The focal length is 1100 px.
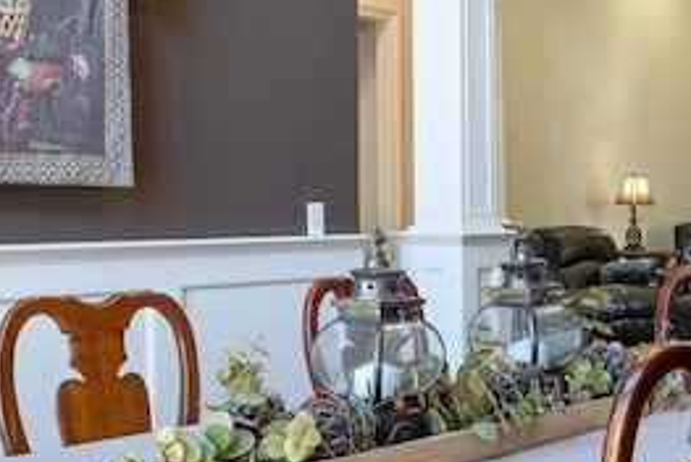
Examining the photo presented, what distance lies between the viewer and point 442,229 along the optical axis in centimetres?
392

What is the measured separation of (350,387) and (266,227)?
1983 mm

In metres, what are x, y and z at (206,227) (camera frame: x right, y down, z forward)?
(-0.42, -0.01, 3.51)

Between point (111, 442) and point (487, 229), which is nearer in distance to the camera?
point (111, 442)

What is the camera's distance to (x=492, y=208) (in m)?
4.01

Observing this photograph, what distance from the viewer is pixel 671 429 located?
1.96m

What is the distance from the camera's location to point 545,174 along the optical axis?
342 inches

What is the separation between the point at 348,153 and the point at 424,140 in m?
0.29

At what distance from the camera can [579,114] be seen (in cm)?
908

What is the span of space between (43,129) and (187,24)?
63cm

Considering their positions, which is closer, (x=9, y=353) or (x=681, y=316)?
(x=9, y=353)

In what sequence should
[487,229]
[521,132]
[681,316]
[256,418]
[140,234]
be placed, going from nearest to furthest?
[256,418] < [140,234] < [487,229] < [681,316] < [521,132]

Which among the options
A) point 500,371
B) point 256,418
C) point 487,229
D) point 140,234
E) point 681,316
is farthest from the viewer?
point 681,316

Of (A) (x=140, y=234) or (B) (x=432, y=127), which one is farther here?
(B) (x=432, y=127)

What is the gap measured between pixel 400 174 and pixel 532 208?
153 cm

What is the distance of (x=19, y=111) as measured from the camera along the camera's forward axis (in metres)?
2.99

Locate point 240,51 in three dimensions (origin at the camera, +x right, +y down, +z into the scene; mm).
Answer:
(-328, -576, 3593)

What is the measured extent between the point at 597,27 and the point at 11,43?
7109mm

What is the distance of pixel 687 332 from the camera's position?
21.3 ft

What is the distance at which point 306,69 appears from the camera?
150 inches

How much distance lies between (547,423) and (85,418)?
2.88 ft

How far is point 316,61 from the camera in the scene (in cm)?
384

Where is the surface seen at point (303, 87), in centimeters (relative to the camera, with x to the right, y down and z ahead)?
(-14, -49, 379)
